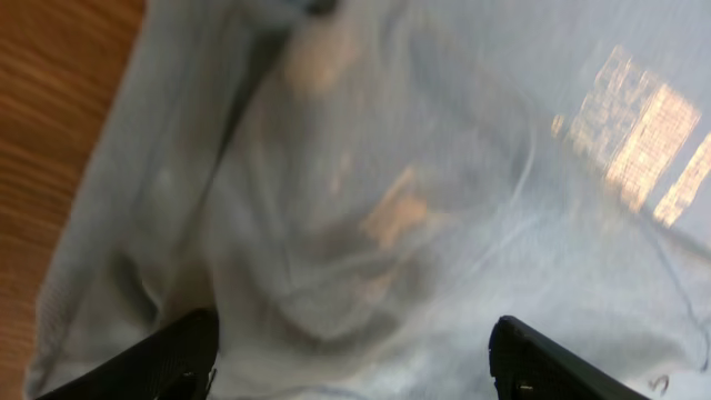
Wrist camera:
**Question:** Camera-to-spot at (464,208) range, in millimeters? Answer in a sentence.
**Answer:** In camera coordinates, the spot at (464,208) has a depth of 131 millimetres.

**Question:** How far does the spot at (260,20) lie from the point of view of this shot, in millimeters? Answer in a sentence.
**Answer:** Relative to the camera, the spot at (260,20) sits at a depth of 101 millimetres.

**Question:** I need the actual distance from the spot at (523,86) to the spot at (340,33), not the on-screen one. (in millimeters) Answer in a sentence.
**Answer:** Between the spot at (523,86) and the spot at (340,33), the distance is 63 millimetres.

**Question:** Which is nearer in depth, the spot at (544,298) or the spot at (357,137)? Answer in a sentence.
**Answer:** In this photo, of the spot at (544,298) and the spot at (357,137), the one closer to the camera is the spot at (357,137).

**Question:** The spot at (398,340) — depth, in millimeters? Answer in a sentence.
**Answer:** The distance from the camera to the spot at (398,340) is 143 millimetres.

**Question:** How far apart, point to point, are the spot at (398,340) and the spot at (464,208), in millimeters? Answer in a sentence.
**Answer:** A straight line from the spot at (398,340) to the spot at (464,208) would be 59 millimetres long.

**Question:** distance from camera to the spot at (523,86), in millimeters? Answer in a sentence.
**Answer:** As far as I can tell, the spot at (523,86) is 120 millimetres from the camera.

